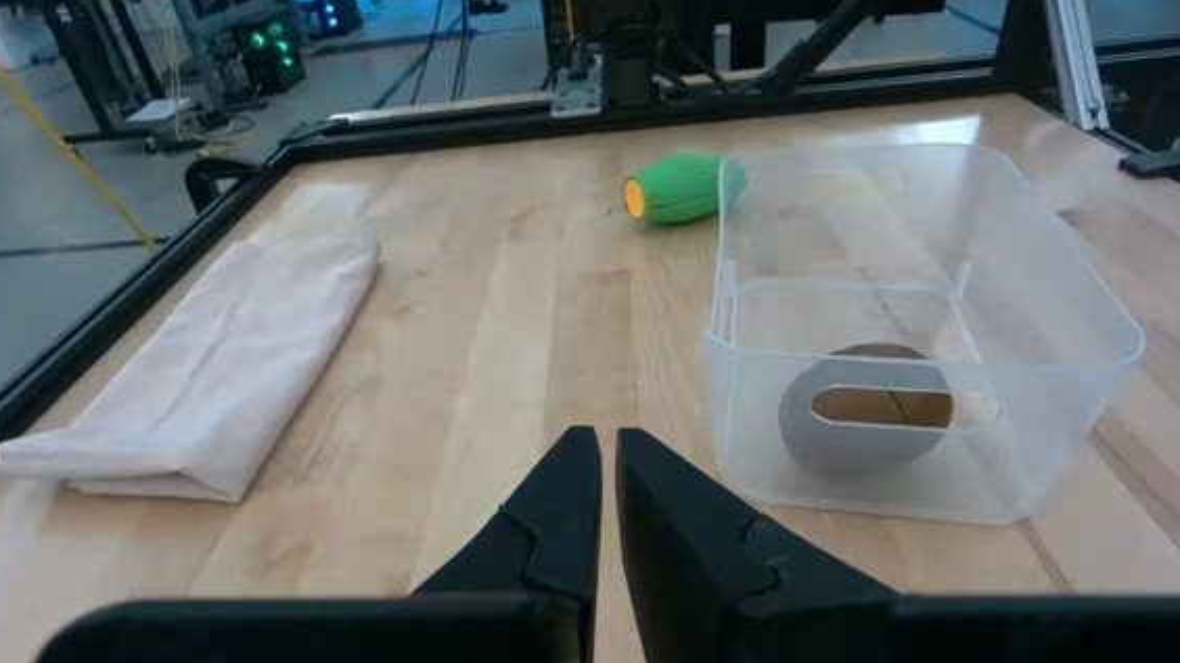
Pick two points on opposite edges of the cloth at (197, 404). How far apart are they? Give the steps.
Real size ~ 22.8 cm
Endpoints: (94, 493), (377, 251)
Apparent size = sqrt((377 - 94)**2 + (493 - 251)**2) = 372 px
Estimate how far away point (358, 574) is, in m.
0.28
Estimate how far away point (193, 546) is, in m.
0.30
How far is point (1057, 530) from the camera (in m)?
0.25
